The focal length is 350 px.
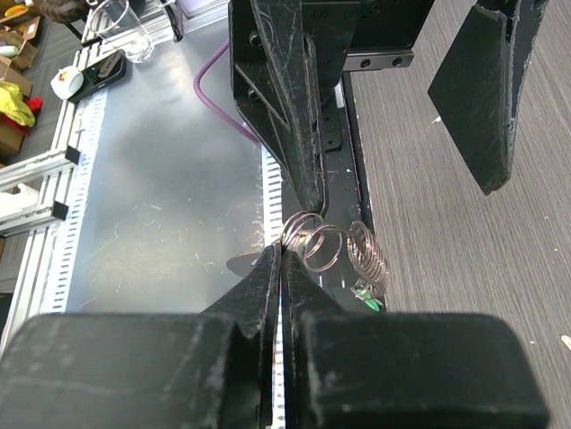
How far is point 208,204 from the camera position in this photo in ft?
1.676

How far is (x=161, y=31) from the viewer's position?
0.718m

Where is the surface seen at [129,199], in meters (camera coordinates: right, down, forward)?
(-0.253, -0.024, 0.571)

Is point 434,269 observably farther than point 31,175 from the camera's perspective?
No

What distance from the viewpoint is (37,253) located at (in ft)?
1.972

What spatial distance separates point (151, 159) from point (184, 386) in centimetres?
60.7

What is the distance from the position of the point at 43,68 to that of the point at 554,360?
121.45 inches

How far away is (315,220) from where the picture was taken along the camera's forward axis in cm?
15.9

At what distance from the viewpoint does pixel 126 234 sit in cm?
54.5

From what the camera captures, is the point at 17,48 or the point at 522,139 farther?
the point at 17,48

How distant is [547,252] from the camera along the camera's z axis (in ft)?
1.128

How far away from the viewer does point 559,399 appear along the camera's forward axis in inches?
11.87

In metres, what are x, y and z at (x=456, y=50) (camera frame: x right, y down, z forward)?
(0.087, -0.083, 0.177)

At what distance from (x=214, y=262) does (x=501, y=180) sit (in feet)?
1.222

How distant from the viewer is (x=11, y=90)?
210.3 centimetres

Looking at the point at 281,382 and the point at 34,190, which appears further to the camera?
the point at 34,190

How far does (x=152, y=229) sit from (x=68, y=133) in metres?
0.341
